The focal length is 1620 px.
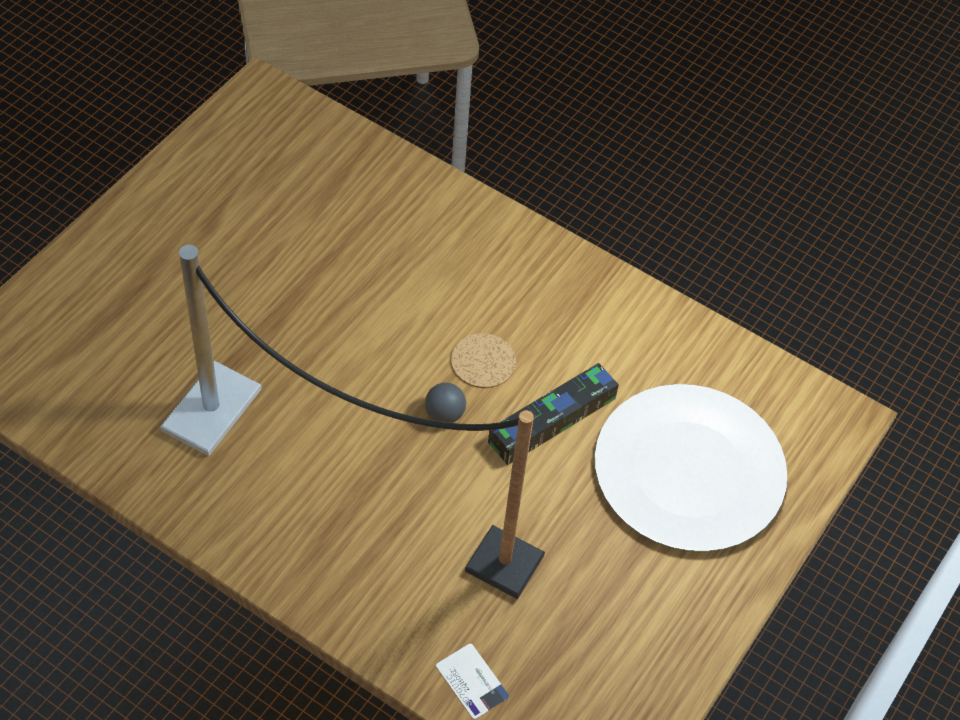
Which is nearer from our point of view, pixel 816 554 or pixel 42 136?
pixel 816 554

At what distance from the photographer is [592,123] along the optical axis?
3.637 m

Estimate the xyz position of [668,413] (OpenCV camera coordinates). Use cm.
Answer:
(26.0, 7.4, 223.6)

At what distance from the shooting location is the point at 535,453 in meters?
2.197

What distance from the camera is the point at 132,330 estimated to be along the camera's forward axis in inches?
89.53

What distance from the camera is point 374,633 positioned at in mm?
2033

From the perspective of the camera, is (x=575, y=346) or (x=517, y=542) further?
(x=575, y=346)

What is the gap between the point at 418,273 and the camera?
2.360m

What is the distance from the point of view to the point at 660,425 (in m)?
2.228

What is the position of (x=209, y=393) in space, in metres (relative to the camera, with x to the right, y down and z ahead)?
(-0.360, 0.045, 2.152)

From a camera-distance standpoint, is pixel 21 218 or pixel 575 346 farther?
pixel 21 218

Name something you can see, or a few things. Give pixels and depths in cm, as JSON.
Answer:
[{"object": "box", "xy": [558, 410], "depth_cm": 219.3}, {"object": "card", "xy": [472, 681], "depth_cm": 200.3}]

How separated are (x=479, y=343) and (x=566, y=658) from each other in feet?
1.601

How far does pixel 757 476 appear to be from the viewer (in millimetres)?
2185

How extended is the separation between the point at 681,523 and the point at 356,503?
430mm

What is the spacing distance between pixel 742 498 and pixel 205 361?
0.734 m

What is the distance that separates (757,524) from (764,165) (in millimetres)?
1617

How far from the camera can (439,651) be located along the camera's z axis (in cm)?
202.5
